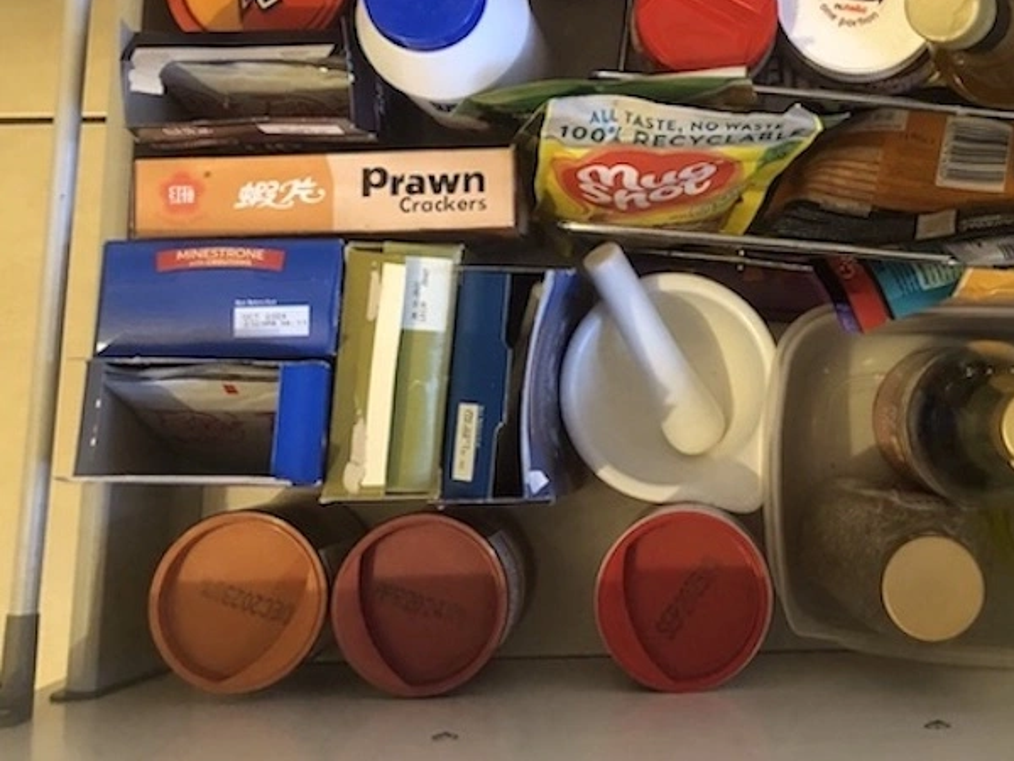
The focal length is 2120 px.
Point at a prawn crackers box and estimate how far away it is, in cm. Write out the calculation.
Pixel: (332, 193)
Edge pixels: (136, 197), (517, 190)
Size in the image = sqrt((517 - 136)^2 + (197 - 190)^2) = 381 px
Physical size ≈ 14.5 cm
Distance = focal length * physical size / size in the image = 2120 * 14.5 / 381 = 80.7 cm
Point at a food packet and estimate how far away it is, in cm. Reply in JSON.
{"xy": [913, 180], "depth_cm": 84.5}
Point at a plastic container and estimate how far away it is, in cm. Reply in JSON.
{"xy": [1013, 585], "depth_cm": 83.2}
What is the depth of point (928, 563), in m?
0.744
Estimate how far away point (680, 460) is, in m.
0.861
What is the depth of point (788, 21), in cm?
82.0
